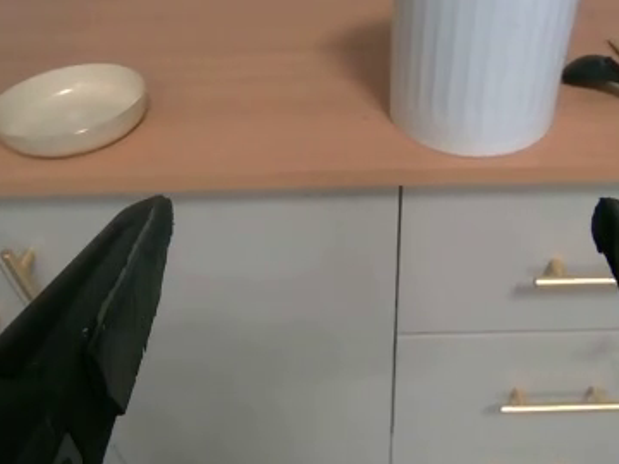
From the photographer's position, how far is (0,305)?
551mm

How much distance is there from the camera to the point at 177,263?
500mm

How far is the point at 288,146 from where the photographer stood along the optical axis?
428 mm

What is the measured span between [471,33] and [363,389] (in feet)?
1.343

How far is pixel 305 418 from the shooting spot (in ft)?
2.207

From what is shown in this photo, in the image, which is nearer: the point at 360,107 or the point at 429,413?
the point at 360,107

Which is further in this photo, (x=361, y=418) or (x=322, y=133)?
(x=361, y=418)

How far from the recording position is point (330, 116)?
1.506 feet

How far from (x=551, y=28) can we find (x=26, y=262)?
46.1 centimetres

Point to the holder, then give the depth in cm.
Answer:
[489,23], 34.6 cm

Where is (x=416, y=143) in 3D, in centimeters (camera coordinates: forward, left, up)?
(42.2, -8.2, 6.8)

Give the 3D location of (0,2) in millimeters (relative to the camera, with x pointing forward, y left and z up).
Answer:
(751, 402, 301)

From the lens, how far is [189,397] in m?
0.651

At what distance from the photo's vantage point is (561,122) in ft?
1.431

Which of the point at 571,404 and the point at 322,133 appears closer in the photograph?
the point at 322,133

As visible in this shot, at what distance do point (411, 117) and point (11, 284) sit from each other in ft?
1.288

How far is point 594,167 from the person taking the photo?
39.8cm

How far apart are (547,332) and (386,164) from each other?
27.7cm
